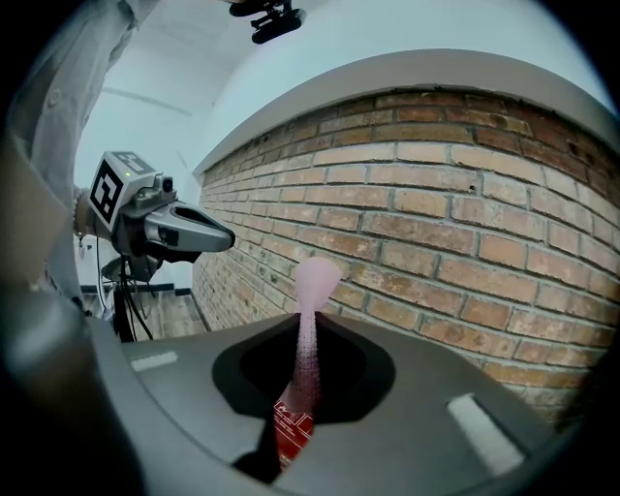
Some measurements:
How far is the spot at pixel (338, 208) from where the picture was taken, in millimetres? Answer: 363 mm from the camera.
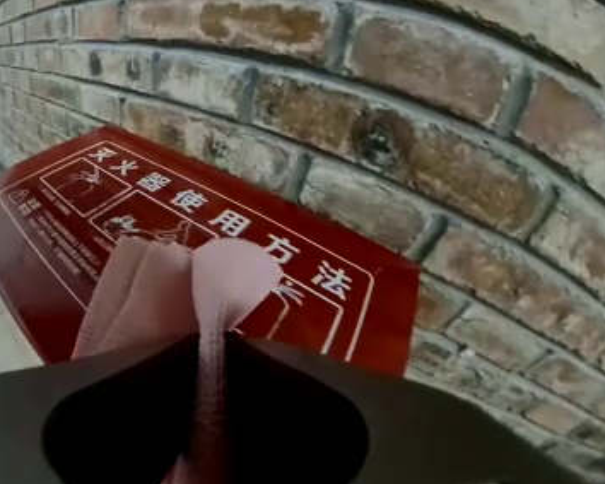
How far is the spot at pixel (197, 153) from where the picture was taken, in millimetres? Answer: 242 mm from the camera.
